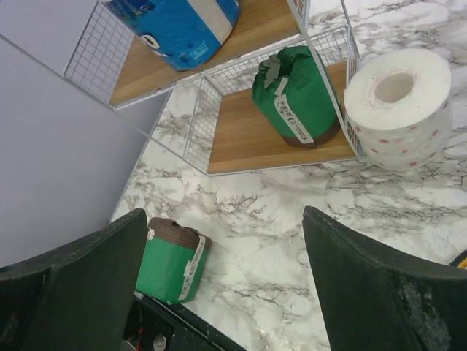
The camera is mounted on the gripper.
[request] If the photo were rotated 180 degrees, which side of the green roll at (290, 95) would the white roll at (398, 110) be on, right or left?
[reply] left
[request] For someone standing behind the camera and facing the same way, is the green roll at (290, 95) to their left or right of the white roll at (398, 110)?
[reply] left
